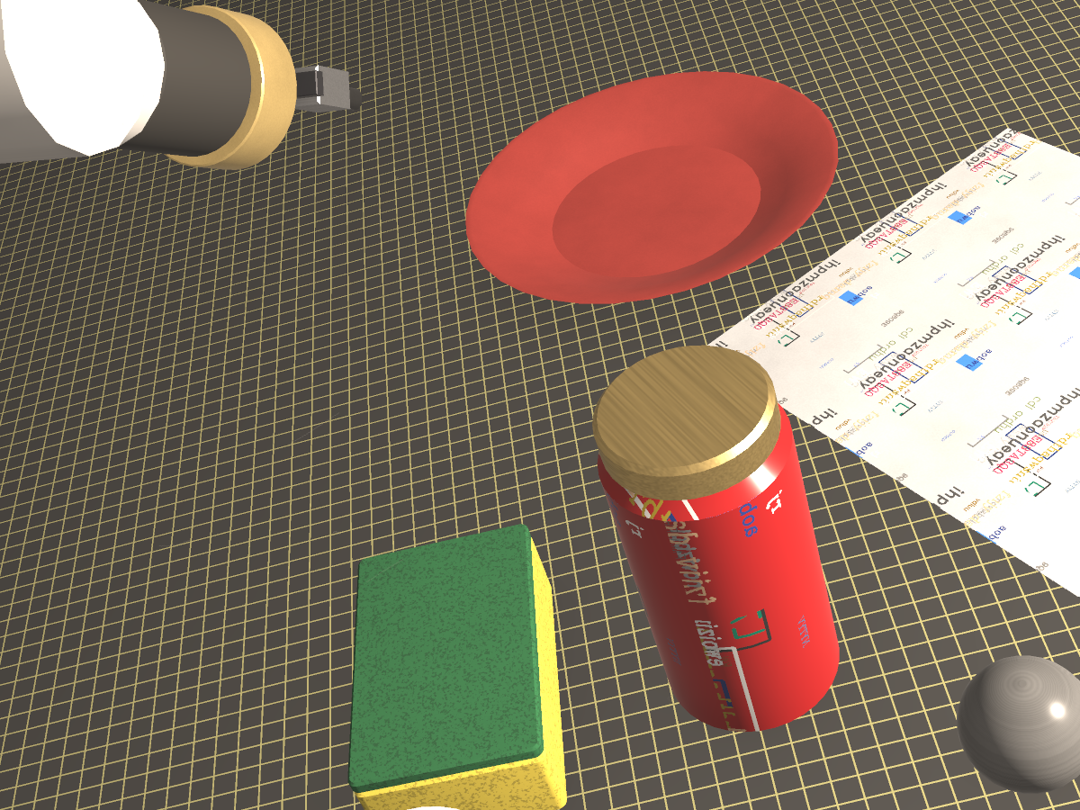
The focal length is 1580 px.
Q1. At what distance from the camera does the sponge seen at [456, 679] appear? Use cm. No need to be exact.
A1. 58 cm.

Q2. At what distance from the camera does the jar seen at [718, 535] appear? Use cm. No need to be exact.
A2. 50 cm.

Q3. At what distance from the camera does the ball seen at [1022, 724] appear? Use cm. No need to be exact.
A3. 51 cm.

Q4. At what distance from the camera does the plate seen at [652, 187] appear? Use cm. No need to be exact.
A4. 84 cm.

Q5. At what distance from the camera does pixel [338, 81] appear? Use cm. No need to be exact.
A5. 75 cm.

Q6. At what distance from the camera does pixel [751, 398] appear? Use cm. No need to be exact.
A6. 50 cm.

